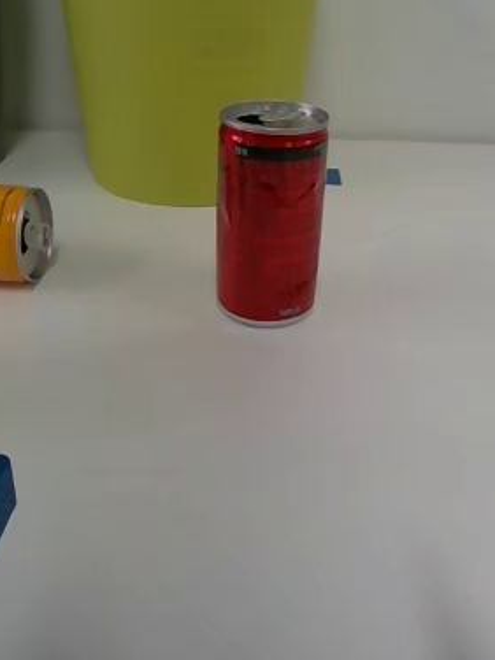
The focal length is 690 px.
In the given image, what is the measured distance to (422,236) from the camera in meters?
0.46

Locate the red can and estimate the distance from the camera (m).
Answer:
[271, 215], 0.317 m

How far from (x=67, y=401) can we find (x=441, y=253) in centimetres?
25.6

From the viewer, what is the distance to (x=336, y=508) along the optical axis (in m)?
0.26

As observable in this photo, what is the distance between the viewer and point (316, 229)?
0.34m

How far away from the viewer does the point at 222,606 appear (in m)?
0.22

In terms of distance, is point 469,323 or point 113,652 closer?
point 113,652

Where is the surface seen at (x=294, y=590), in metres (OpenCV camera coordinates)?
(0.015, 0.083, 0.229)

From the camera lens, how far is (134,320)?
361 millimetres

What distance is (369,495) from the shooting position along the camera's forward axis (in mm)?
263

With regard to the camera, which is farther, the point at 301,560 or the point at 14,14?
the point at 14,14

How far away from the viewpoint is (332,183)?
1.760 feet

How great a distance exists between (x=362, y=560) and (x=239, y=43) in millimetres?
329

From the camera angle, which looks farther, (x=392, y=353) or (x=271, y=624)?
(x=392, y=353)

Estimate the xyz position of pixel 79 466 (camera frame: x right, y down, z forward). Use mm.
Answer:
(-65, 52, 273)

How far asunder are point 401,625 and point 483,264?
0.27m

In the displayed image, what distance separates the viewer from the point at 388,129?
63.7 centimetres

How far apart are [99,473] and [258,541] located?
6.8 cm

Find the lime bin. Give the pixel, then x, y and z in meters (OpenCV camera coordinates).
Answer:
(183,2), at (-0.039, -0.201, 0.407)
